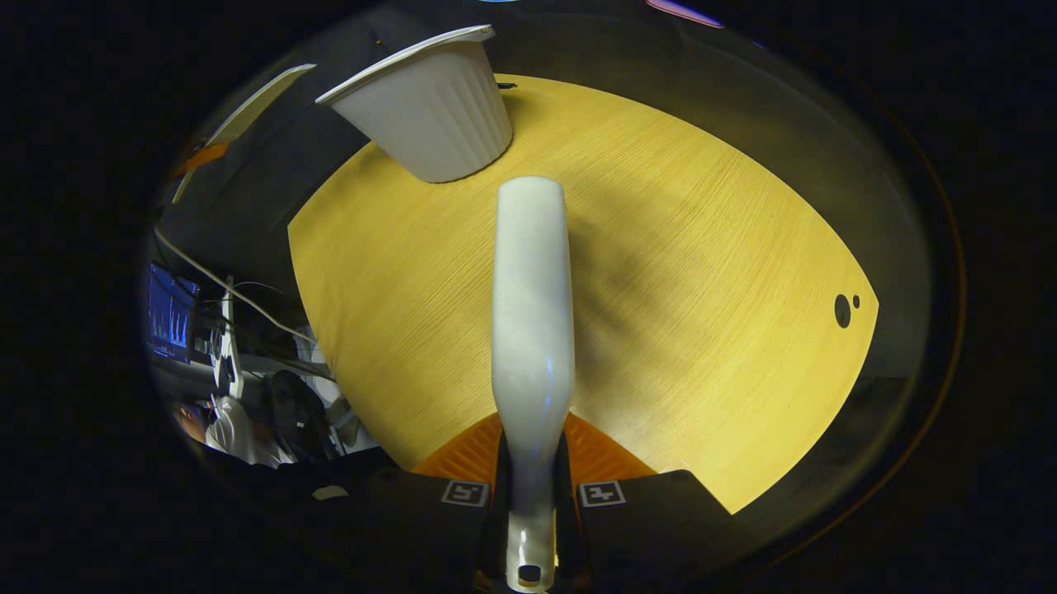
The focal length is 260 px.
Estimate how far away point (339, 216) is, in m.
0.370
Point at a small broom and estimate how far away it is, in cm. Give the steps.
Position in the image: (533, 313)
Edge pixels: (492, 384), (573, 384)
Apparent size = 573 − 492 = 81 px
True size ≈ 3.4 cm
Depth = focal length × true size / apparent size = 260 × 3.4 / 81 = 10.9 cm
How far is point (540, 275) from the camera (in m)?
0.113
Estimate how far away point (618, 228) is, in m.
0.269
